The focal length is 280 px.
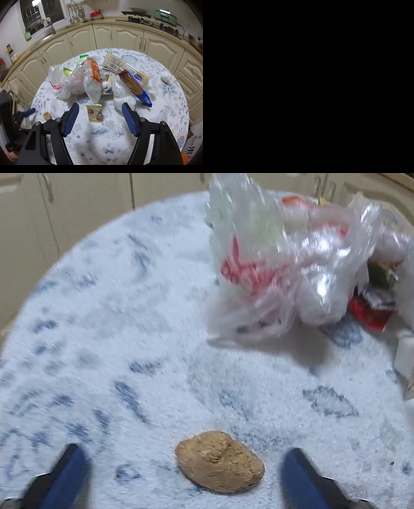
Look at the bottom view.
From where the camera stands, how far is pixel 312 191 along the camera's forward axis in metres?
0.783

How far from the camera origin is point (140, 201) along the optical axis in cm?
122.1

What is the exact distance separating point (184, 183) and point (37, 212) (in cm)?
59.9

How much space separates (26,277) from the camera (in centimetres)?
92.6

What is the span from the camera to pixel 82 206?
0.975 meters

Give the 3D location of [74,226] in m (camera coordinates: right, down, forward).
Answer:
(-0.526, -0.481, 0.999)

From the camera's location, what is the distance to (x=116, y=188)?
1.059 meters

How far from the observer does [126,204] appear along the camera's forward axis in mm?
1158

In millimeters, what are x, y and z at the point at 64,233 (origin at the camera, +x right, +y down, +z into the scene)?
(-557, -445, 972)

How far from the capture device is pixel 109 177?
997mm

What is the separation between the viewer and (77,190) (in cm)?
91.1

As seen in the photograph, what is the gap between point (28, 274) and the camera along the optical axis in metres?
0.922

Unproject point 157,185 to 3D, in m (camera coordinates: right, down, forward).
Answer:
(-0.211, -0.715, 1.143)
